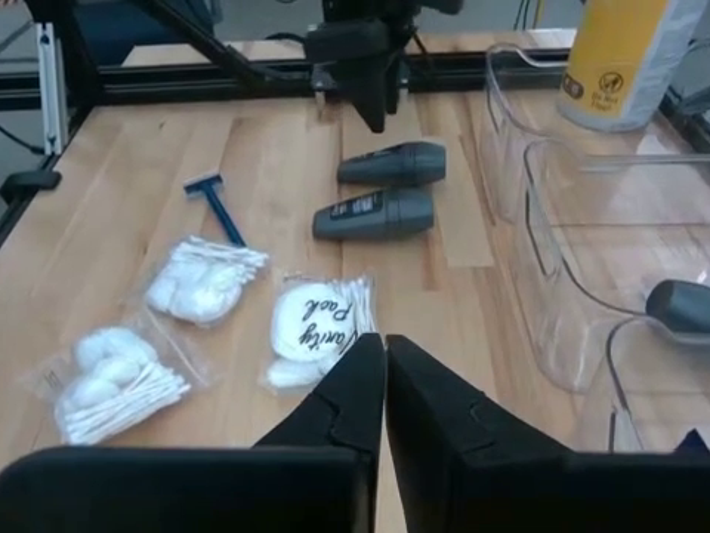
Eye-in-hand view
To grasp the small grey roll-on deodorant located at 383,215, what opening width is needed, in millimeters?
41 millimeters

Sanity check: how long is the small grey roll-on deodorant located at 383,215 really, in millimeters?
106 millimeters

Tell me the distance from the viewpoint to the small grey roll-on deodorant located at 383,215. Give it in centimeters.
41.9 centimeters

